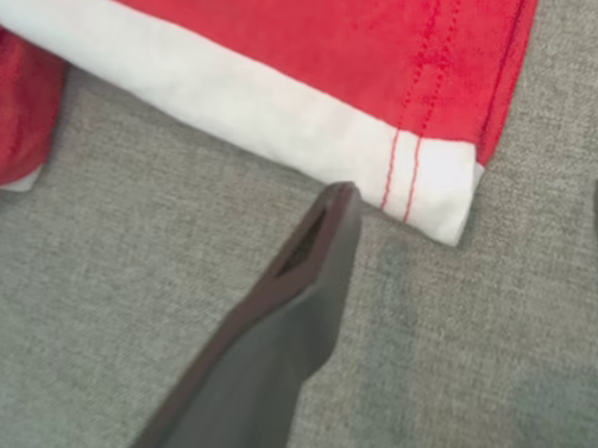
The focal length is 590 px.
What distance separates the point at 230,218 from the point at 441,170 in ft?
0.19

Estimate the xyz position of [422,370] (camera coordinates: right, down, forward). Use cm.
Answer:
(2.7, 3.2, 12.9)

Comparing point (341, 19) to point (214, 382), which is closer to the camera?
point (214, 382)

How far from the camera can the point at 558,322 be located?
11.6cm

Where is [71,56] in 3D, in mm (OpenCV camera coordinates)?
(-46, -35, 134)

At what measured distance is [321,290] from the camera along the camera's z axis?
3.34 inches

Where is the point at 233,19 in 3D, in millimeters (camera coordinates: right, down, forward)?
(-14, -45, 131)

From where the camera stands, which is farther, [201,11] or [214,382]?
[201,11]

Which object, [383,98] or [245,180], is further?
[245,180]

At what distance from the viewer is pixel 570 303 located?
115 millimetres

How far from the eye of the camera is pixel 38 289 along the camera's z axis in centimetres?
17.8

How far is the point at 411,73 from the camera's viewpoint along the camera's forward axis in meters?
0.13

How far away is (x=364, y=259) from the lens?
5.35 inches

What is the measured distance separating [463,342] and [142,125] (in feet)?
0.33

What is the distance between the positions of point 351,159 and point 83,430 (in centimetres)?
10.1

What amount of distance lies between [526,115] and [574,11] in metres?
0.03

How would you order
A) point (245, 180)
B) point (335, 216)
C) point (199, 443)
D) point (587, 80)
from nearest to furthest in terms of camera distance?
point (199, 443), point (335, 216), point (587, 80), point (245, 180)

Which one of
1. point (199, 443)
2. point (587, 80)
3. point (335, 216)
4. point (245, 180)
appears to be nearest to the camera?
point (199, 443)

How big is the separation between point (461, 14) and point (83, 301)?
12.0cm

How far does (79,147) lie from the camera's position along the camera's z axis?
17.6cm

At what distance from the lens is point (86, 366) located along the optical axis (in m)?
0.17

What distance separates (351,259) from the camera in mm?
97
